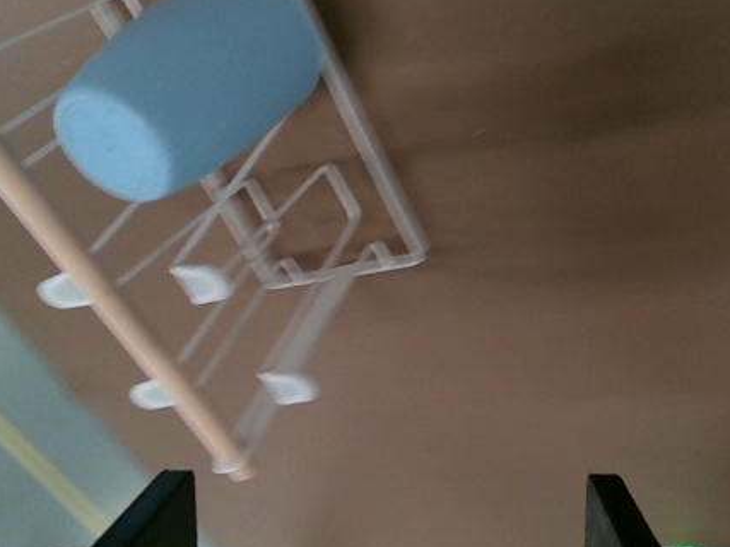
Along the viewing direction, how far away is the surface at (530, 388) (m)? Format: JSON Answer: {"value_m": 0.504}
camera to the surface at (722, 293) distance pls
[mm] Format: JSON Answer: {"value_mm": 388}
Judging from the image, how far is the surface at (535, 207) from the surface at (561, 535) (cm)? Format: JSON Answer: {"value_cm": 37.5}
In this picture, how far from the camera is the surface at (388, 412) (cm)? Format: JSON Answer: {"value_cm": 58.6}
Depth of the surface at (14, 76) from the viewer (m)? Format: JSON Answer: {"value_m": 0.475}
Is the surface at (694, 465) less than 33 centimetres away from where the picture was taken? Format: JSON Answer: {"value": false}
